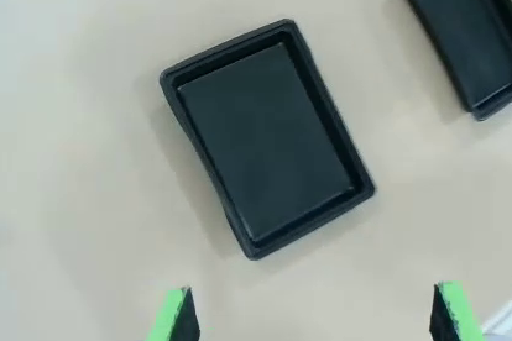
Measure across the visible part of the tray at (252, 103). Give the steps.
Actual size ≈ 19.0 cm
Edges: (222, 44), (315, 229)
Size in the image = √((315 - 222)² + (229 - 44)²) = 207 px
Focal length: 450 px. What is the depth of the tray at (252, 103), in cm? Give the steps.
Depth = focal length × actual size / size in the image = 450 × 19.0 / 207 = 41.3 cm
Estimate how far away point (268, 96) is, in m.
0.431
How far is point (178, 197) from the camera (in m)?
0.402
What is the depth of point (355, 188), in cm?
43.8
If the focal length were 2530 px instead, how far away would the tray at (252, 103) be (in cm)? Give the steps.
Depth = focal length × actual size / size in the image = 2530 × 19.0 / 207 = 232.2 cm
